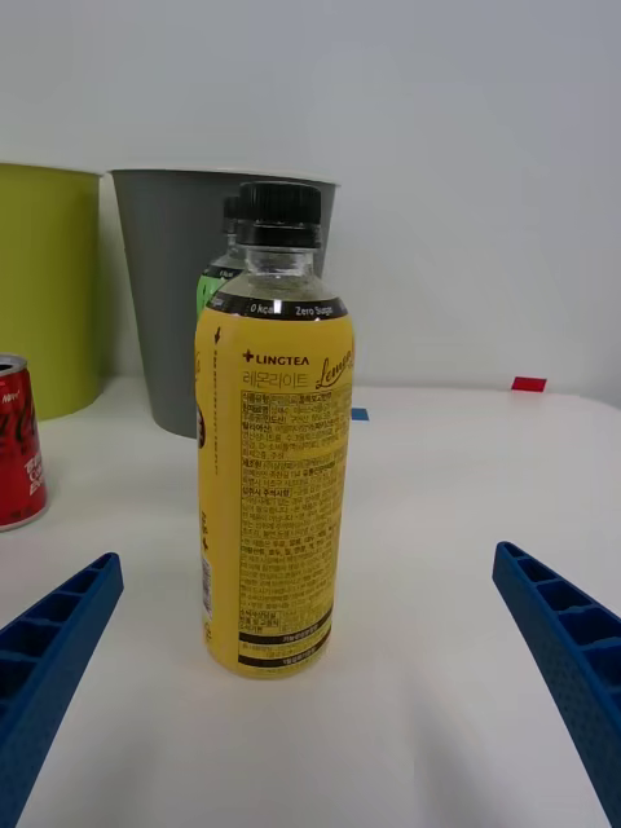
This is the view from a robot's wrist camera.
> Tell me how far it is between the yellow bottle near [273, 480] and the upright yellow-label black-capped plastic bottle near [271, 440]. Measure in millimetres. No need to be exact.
17 millimetres
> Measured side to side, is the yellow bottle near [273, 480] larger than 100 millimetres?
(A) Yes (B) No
B
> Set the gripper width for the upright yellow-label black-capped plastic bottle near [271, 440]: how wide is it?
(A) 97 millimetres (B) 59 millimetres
B
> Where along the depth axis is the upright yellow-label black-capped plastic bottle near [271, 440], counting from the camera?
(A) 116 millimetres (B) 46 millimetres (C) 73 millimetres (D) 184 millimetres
D
